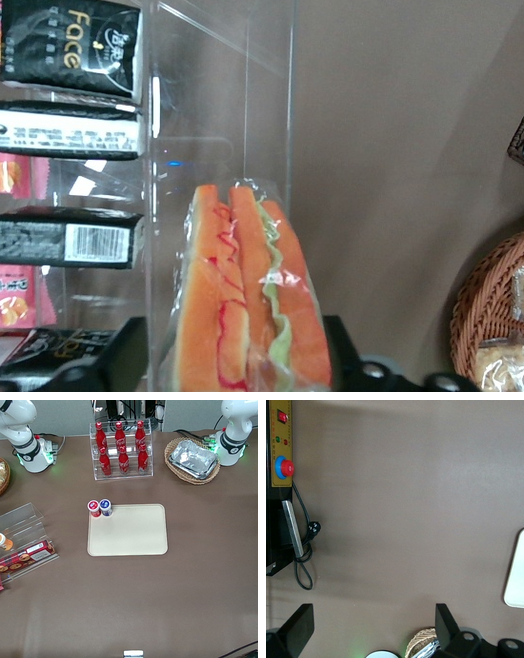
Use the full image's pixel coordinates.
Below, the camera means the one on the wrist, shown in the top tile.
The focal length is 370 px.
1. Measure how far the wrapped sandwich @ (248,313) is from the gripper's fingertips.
approx. 1.4 in
